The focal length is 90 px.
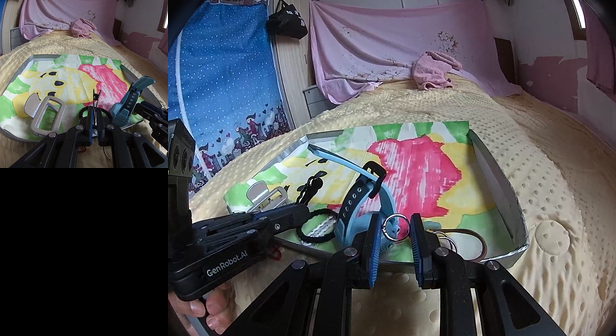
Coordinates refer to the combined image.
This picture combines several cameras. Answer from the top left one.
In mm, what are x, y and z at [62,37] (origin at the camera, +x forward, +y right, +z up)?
(782, -231, 480)

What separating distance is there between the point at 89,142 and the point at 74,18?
1554 millimetres

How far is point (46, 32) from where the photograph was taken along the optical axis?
2.811 feet

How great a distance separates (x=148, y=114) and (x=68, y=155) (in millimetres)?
130

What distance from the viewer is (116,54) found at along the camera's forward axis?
21.84 inches

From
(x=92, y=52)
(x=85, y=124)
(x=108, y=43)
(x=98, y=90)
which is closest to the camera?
(x=85, y=124)

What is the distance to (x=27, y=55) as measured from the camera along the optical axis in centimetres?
27.0

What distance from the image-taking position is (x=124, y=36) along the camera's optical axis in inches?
53.83

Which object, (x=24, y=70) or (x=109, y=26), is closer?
(x=24, y=70)

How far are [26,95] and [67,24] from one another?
122.4cm

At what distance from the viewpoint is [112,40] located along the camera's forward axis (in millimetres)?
1289

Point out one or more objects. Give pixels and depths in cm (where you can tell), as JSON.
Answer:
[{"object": "painted paper liner", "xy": [70, 80], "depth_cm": 22.2}, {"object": "tray", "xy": [29, 59], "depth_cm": 22.0}, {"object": "thin dark hair clip", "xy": [96, 98], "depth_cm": 14.9}, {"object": "black braided bracelet", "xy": [106, 112]}, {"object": "teal wristwatch", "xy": [125, 104], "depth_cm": 12.6}]

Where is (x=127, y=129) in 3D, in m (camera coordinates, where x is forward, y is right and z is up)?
(0.133, 0.080, -0.087)

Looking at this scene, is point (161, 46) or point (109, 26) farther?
point (109, 26)

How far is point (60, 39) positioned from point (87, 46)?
11.55 inches

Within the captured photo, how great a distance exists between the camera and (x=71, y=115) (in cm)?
14.0

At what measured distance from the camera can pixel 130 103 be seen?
12.3 cm

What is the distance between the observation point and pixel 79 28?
3.059ft
